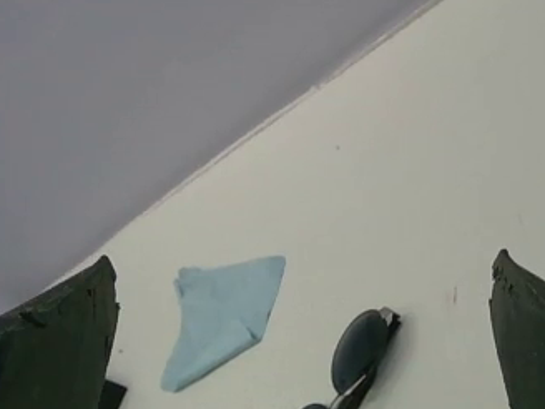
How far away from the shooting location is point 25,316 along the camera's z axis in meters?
0.11

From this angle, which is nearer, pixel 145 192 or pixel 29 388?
pixel 29 388

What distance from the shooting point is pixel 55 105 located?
0.77 meters

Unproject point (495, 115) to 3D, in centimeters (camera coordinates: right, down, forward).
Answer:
(17.0, -6.7, 48.1)

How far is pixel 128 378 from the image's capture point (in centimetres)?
70.1

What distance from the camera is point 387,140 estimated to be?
0.57 m

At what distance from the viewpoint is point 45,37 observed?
2.289 feet

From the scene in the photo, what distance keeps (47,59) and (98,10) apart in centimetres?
9.0

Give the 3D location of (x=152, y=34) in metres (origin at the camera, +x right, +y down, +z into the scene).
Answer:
(-0.125, -0.178, 0.691)

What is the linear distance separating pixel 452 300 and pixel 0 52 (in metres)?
0.55

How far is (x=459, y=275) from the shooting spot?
0.43 meters

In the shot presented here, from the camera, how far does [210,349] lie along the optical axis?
0.61 meters

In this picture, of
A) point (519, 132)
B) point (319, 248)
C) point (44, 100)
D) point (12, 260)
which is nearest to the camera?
point (519, 132)

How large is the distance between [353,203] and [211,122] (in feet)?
0.93

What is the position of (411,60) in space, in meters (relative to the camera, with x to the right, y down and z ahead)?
(0.131, -0.135, 0.603)

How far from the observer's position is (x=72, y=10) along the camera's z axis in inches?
26.46

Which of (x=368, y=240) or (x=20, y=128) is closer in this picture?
(x=368, y=240)

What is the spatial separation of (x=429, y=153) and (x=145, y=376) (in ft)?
1.21

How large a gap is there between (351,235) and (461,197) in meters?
0.11

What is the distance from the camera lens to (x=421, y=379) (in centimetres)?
41.5

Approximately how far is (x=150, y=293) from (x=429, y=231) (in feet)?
1.29

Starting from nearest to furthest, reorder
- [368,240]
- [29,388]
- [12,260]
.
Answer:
[29,388], [368,240], [12,260]
